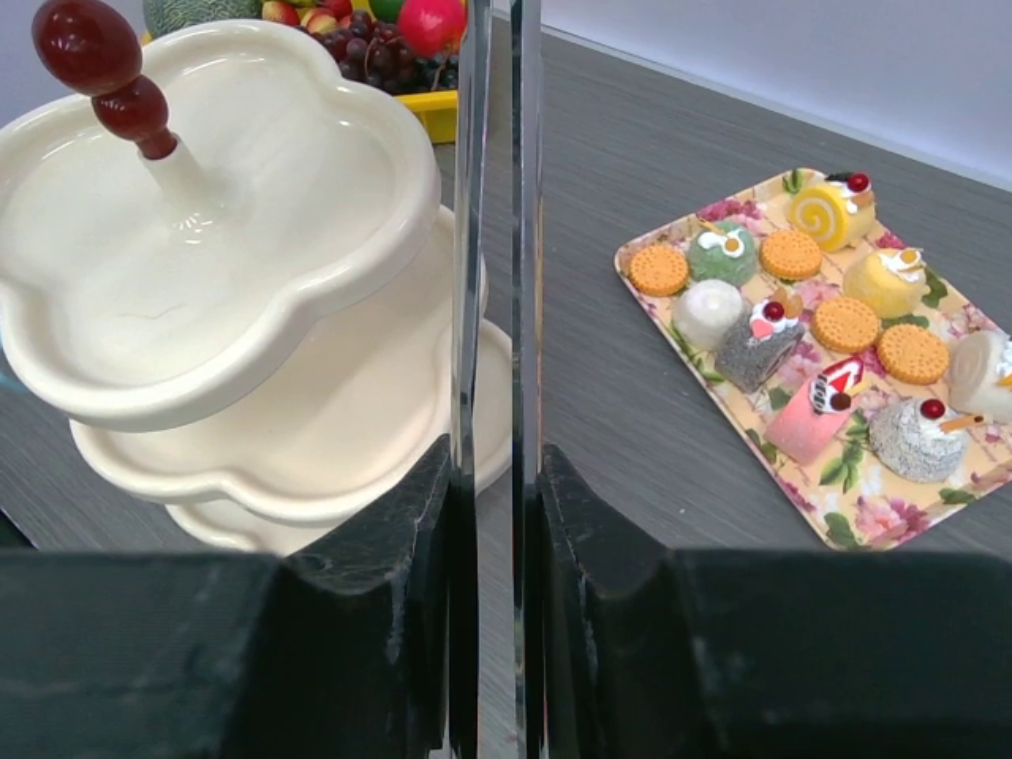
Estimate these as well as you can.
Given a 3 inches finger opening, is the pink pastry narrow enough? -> yes
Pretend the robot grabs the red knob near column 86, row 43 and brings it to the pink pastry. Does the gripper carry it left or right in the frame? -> right
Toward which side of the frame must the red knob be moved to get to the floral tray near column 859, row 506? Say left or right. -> right
